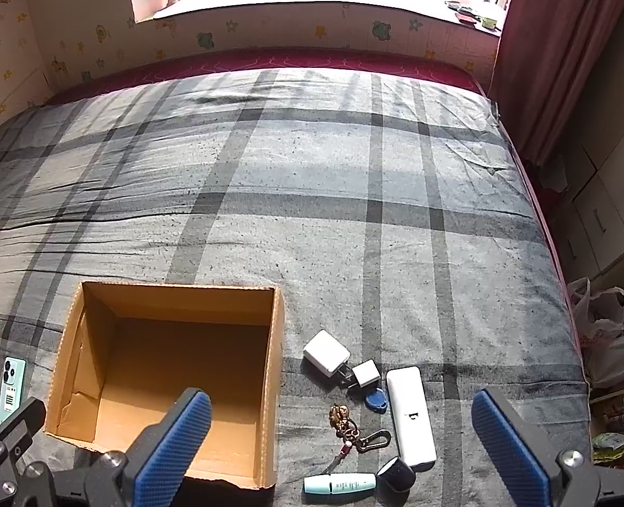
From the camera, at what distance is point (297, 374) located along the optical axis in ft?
1.357

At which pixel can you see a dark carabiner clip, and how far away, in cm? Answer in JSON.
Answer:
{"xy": [366, 447], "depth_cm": 35.3}

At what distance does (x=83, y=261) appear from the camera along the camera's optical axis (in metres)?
0.533

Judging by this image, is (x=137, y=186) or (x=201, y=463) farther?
(x=137, y=186)

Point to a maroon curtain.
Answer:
(548, 51)

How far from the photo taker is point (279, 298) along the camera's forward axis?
1.175 feet

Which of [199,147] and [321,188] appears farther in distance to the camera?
[199,147]

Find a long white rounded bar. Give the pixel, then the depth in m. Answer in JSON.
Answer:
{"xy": [410, 417], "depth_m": 0.363}

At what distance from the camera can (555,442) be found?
31.0cm

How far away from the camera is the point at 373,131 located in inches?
27.91

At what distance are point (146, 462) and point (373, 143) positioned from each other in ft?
2.341

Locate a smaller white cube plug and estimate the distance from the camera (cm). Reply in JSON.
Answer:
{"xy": [366, 372], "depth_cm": 39.5}

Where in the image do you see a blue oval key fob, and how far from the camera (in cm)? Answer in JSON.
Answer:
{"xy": [376, 400], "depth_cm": 38.7}

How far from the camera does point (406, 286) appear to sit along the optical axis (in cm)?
48.5

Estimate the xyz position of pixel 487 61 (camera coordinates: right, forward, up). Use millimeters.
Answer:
(689, 1022, 840)

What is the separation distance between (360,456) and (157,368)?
12.31 inches

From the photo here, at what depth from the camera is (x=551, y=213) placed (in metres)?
1.167

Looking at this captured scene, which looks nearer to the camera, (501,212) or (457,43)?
(501,212)

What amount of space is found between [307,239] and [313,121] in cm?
34.8

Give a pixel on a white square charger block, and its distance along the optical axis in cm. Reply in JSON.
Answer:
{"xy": [326, 352], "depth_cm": 41.2}

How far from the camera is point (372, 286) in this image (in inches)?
19.15

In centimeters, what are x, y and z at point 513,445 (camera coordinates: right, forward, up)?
(5.9, 6.8, -5.5)

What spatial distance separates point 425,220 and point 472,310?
0.190 meters
